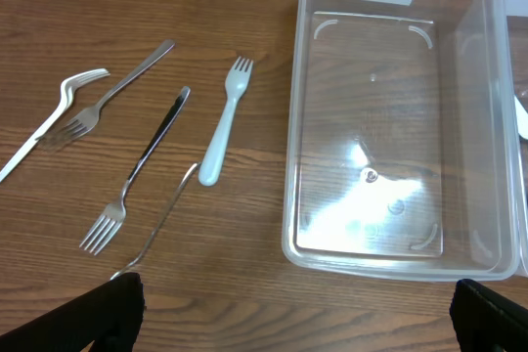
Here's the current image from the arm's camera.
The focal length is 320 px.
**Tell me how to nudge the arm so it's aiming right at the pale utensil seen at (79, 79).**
9.9 inches left, then 0.5 inches up

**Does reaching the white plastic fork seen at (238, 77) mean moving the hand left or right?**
left

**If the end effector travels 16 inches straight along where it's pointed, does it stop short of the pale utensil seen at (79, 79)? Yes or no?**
no

